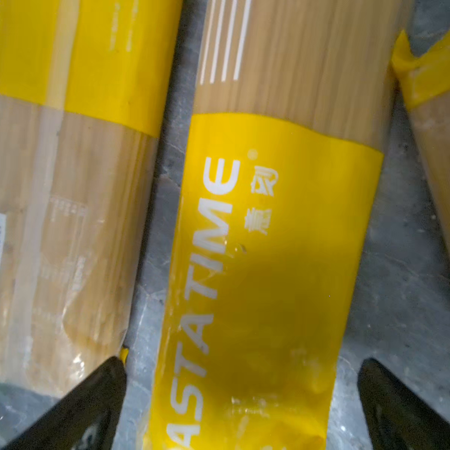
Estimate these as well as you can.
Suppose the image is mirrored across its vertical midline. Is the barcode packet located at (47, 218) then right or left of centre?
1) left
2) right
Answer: 2
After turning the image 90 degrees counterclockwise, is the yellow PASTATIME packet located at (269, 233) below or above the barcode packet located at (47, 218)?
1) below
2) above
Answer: 2
